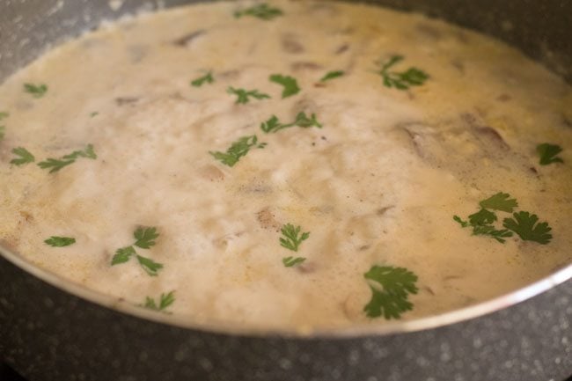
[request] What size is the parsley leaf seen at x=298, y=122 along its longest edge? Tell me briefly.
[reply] Approximately 0.029 m.
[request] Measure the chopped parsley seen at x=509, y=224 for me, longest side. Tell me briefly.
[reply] 0.044 m.
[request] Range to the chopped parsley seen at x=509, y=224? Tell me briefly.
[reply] It's about 0.573 m away.
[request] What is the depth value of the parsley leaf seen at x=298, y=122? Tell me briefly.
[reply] 0.629 m, roughly.
